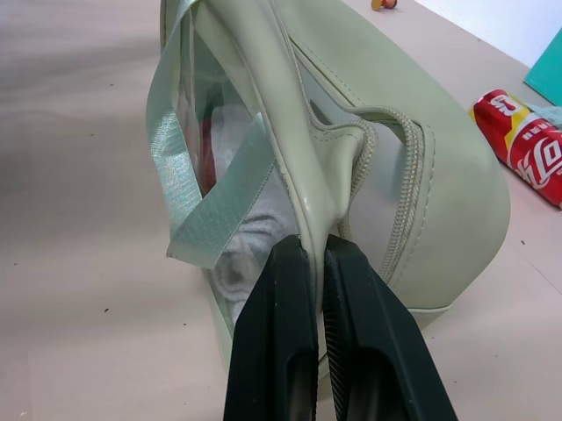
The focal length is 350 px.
Q1. Guess how far the pouch at (438, 202) is from the lens.
A. 0.063m
B. 0.157m
C. 0.099m
A1. C. 0.099m

Q2. Is the surface at (504, 189) more in the foreground than the surface at (390, 110)?
A. Yes
B. No
A2. B. No

Q3. distance from camera to the surface at (432, 123)?
A. 0.056m
B. 0.078m
C. 0.154m
D. 0.110m
A3. D. 0.110m

Q4. Report the depth value at the surface at (284, 281).
A. 0.072m
B. 0.036m
C. 0.018m
A4. A. 0.072m

Q5. What's the z-distance of the surface at (226, 57) from the camera?
A. 0.038m
B. 0.126m
C. 0.069m
A5. B. 0.126m

Q6. Do you think the surface at (184, 196) or the surface at (482, 30) is closer to the camera?
A. the surface at (482, 30)
B. the surface at (184, 196)
A6. B. the surface at (184, 196)

Q7. The pouch at (438, 202) from the surface at (284, 281), distance?
A. 0.032m
B. 0.055m
A7. B. 0.055m

